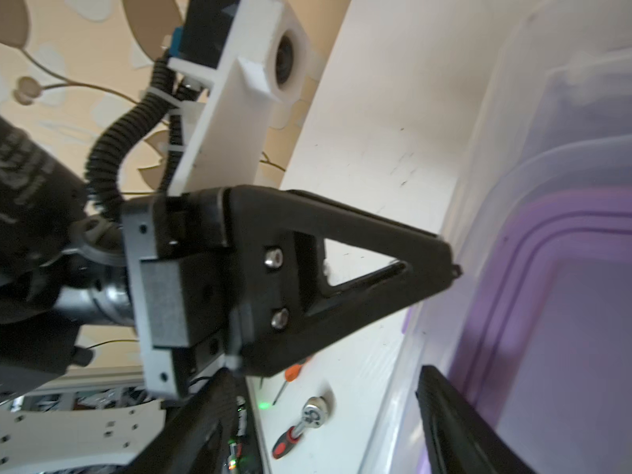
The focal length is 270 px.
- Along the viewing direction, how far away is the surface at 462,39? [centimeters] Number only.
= 25.7
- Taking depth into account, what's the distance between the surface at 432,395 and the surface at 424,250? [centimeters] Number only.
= 4.3
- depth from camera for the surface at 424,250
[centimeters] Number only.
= 9.4
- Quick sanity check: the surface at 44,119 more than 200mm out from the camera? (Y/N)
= Y.
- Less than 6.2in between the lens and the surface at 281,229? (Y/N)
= Y.
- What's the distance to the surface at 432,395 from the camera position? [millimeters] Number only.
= 82
